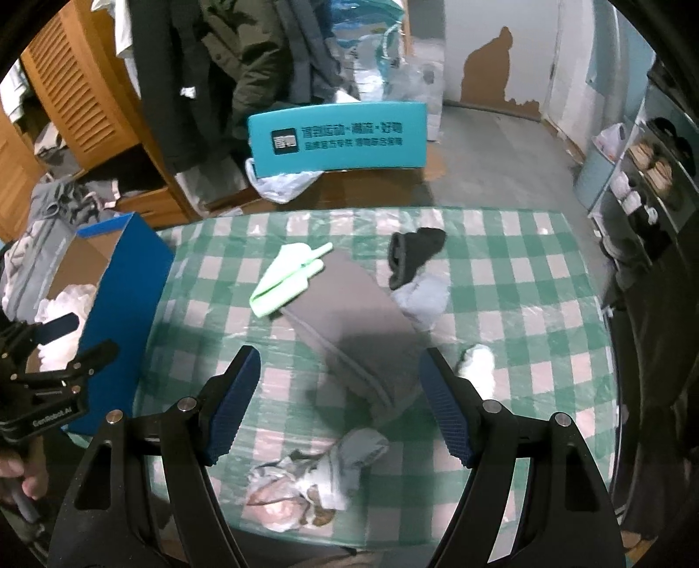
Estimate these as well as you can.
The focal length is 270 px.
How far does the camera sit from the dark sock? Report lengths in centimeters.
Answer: 28.1
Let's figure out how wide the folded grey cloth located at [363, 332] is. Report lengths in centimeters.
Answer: 9.1
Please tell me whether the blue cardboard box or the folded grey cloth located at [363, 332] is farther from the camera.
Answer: blue cardboard box
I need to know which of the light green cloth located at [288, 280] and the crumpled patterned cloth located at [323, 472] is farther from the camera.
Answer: light green cloth
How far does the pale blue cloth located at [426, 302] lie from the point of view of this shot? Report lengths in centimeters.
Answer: 25.5
